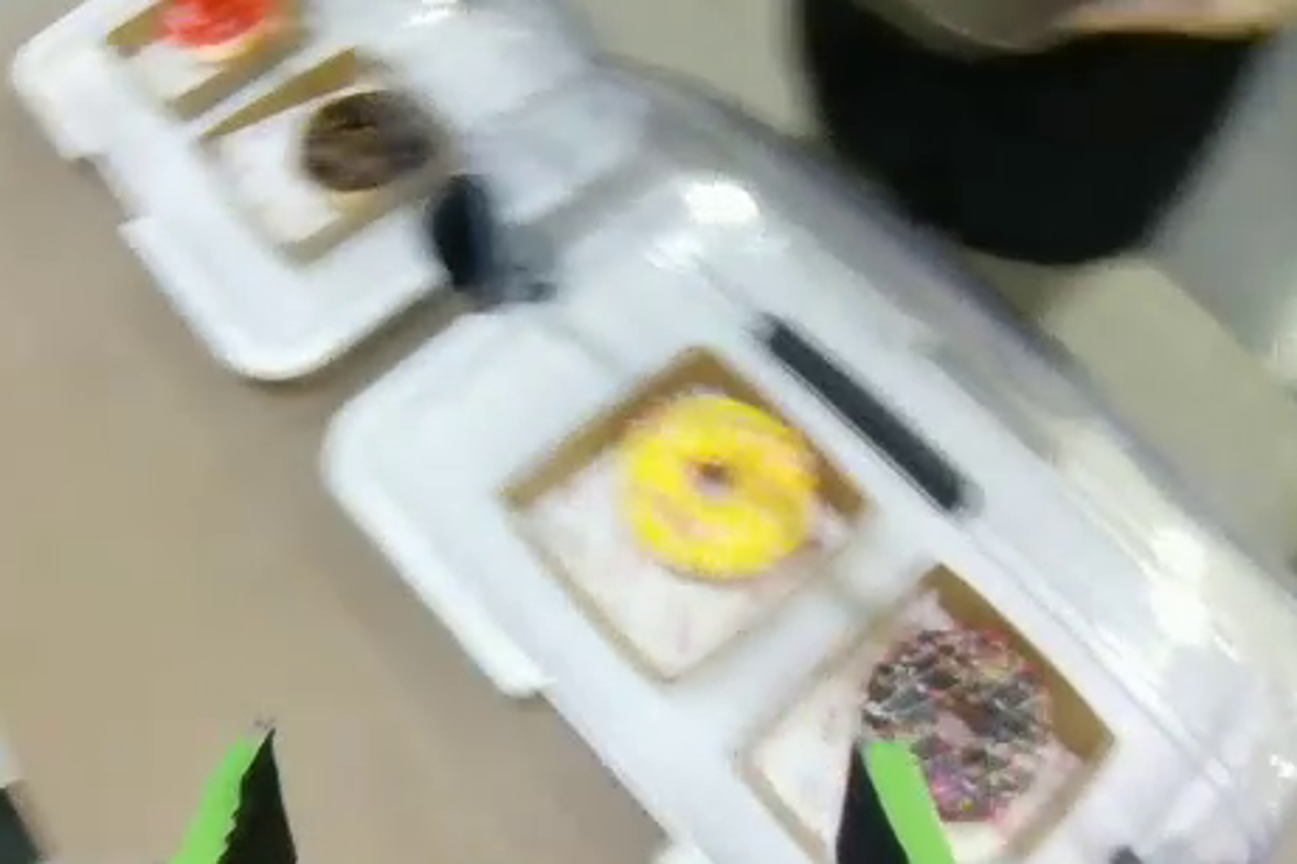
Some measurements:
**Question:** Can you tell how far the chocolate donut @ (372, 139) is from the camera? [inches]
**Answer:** 24.7 in

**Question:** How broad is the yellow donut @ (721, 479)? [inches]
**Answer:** 3.7 in

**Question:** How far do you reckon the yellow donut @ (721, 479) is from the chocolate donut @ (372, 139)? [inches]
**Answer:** 12.5 in

